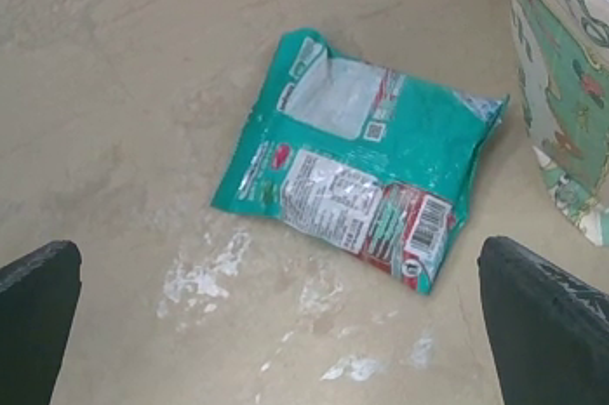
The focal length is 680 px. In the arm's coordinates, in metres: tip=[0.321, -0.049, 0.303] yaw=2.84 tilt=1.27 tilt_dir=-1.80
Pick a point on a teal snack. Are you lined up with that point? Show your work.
Teal snack: pixel (359, 162)
Spot straight below the gripper: (394, 378)
Gap right in the image ≈ -0.011 m
Gap up in the image ≈ 0.122 m
Image right, in the arm's axes = (cos(yaw), sin(yaw)) = (cos(2.84), sin(2.84)) = (-0.955, 0.297)
Image up, in the arm's axes = (-sin(yaw), cos(yaw)) = (-0.297, -0.955)
Move = gap right * image right + gap up * image up = -0.011 * (-0.955, 0.297) + 0.122 * (-0.297, -0.955) = (-0.026, -0.120) m
Goal = tip + move = (0.321, -0.049) + (-0.026, -0.120) = (0.295, -0.169) m
Length of the move = sqrt((-0.026)^2 + (-0.120)^2) = 0.123 m
Lined up (within 0.02 m)? 0.123 >= 0.02, so no
